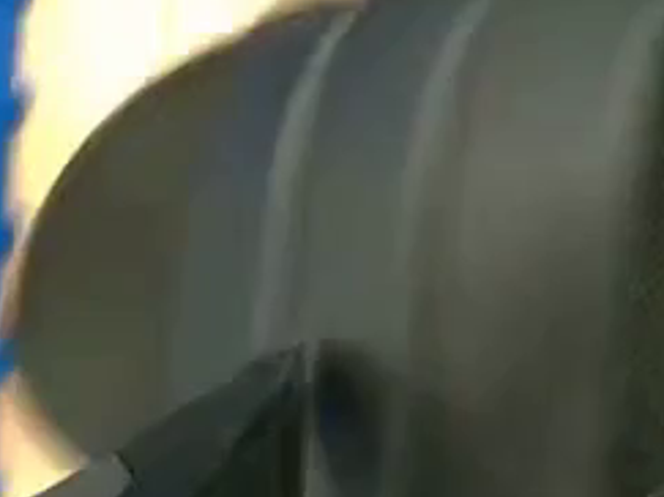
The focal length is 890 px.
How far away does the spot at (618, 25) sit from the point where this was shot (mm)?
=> about 98 mm
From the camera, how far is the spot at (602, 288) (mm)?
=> about 95 mm
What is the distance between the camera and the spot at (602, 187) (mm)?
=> about 95 mm
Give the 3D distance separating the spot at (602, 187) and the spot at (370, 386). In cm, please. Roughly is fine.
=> about 4 cm
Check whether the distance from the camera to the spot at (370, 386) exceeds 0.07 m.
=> yep
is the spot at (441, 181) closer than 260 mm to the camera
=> yep
